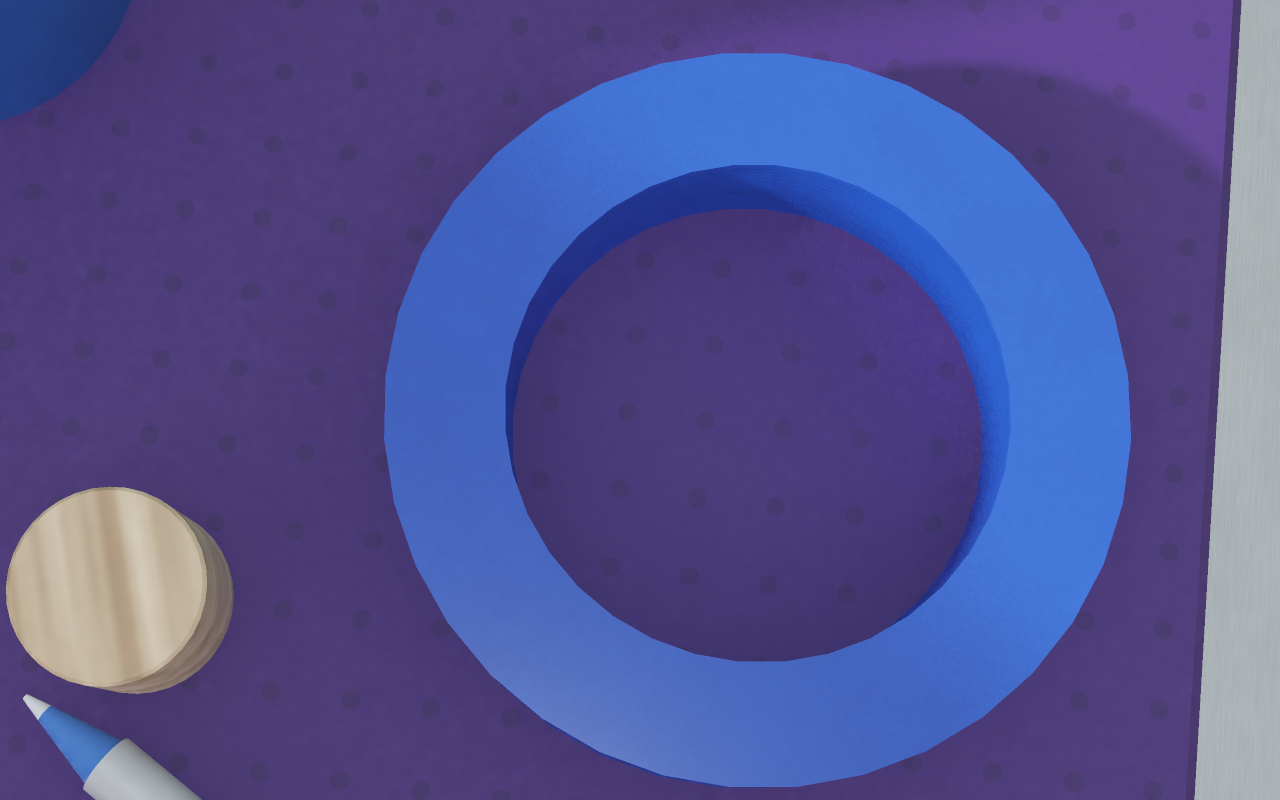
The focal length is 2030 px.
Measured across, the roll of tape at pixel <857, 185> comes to 11.1cm.
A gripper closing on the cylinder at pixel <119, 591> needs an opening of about 3.4cm.
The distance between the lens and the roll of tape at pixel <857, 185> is 31.1cm.
